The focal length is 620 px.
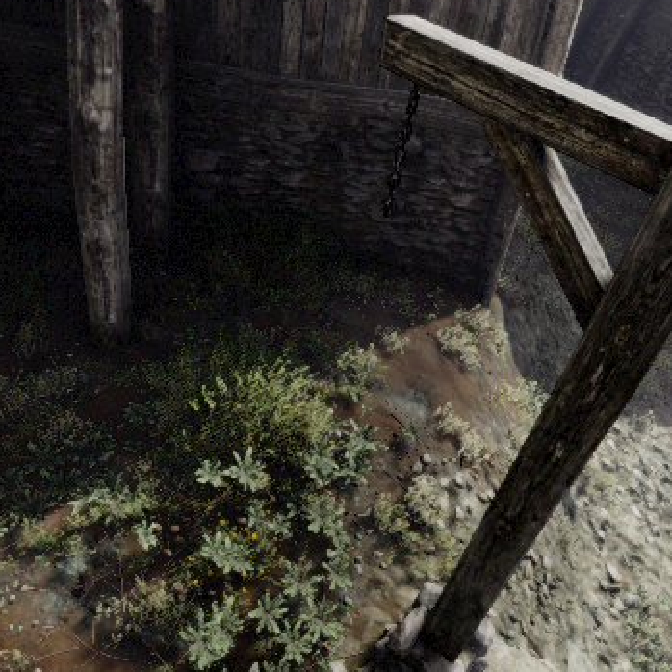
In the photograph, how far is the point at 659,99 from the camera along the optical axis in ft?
51.5

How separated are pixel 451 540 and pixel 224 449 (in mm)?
2451

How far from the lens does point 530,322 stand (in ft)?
36.3

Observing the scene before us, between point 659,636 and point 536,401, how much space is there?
3780 millimetres

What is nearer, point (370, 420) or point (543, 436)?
point (543, 436)

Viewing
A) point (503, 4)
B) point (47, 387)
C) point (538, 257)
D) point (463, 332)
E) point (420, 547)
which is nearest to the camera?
point (420, 547)

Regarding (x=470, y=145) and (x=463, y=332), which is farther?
(x=463, y=332)

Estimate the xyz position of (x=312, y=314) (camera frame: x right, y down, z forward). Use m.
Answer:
(-0.26, -0.29, 8.18)

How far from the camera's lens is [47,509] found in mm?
5705

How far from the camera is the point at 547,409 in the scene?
2.62 m

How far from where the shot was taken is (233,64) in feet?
24.5

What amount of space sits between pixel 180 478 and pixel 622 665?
19.8 ft

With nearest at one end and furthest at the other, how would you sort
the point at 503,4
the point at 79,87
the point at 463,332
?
1. the point at 79,87
2. the point at 503,4
3. the point at 463,332

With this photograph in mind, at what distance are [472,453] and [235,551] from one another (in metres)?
3.05

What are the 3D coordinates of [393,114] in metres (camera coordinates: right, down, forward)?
(0.78, -2.89, 7.88)

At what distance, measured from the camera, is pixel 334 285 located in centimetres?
861

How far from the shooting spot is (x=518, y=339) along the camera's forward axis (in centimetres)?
1062

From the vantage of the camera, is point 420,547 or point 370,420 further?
point 370,420

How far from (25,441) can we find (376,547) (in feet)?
11.1

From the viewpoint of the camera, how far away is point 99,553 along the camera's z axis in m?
5.49

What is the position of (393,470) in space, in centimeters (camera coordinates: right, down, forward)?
(65, 143, 660)

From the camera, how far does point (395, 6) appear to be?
6980 mm

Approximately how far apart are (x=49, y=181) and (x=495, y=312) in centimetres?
678
